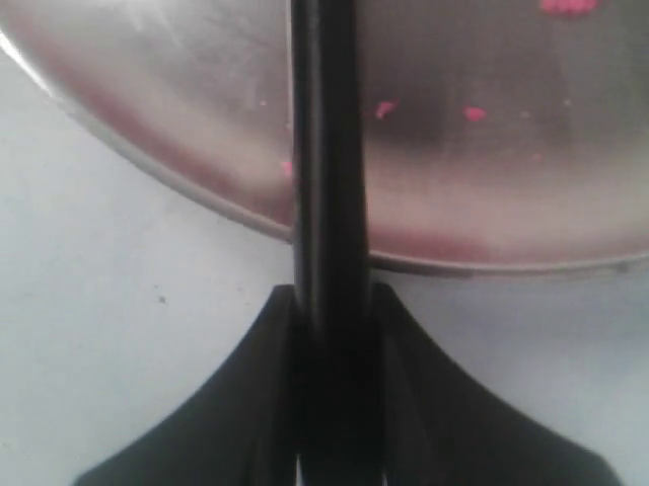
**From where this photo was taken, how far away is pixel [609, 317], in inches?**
It's about 5 inches away.

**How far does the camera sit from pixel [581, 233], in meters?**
It's roughly 0.11 meters from the lens.

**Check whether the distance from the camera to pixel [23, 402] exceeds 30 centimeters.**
Nope.

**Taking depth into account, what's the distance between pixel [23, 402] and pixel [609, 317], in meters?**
I get 0.15 meters.

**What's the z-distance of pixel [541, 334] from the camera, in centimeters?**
It's roughly 12 centimeters from the lens.

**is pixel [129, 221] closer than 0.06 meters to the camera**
Nope.

